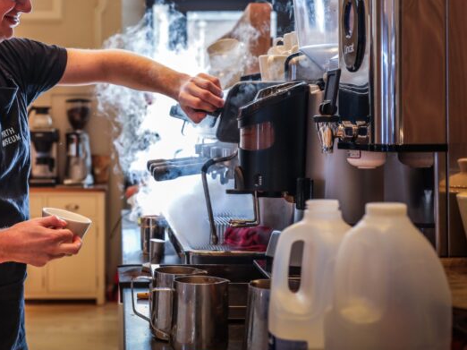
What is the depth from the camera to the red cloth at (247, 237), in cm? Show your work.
Edge pixels: (223, 236), (269, 239)
Actual size parallel to the image plane ≈ 12.9 cm
Apparent size = √((269 - 223)² + (239 - 236)²) = 46 px
Focal length ≈ 780 px
Distance from the camera = focal length × actual size / apparent size = 780 × 12.9 / 46 = 218.7 cm
